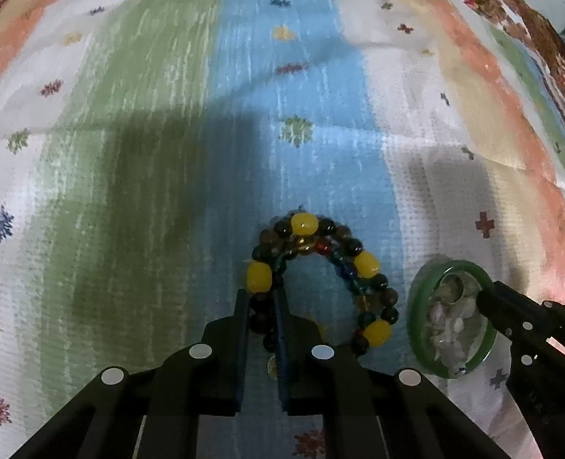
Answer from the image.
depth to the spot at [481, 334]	0.144m.
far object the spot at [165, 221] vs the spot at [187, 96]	The spot at [187, 96].
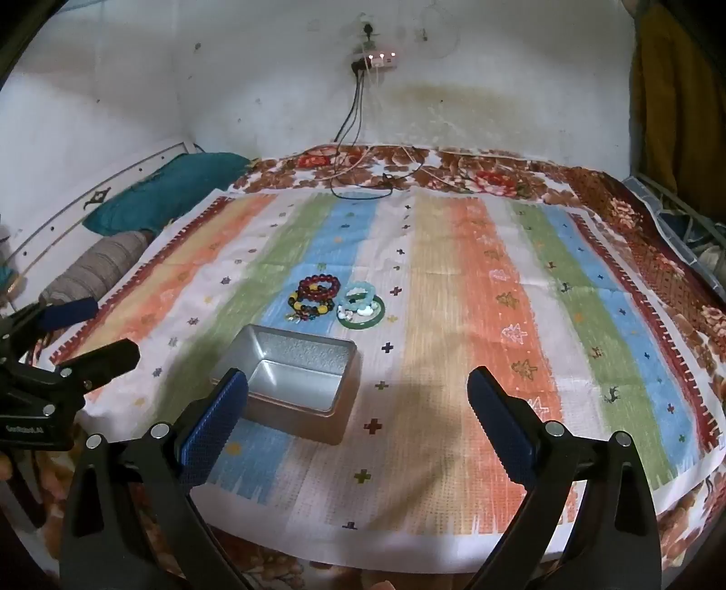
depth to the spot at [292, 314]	0.425m.
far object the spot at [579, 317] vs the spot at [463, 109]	The spot at [463, 109].
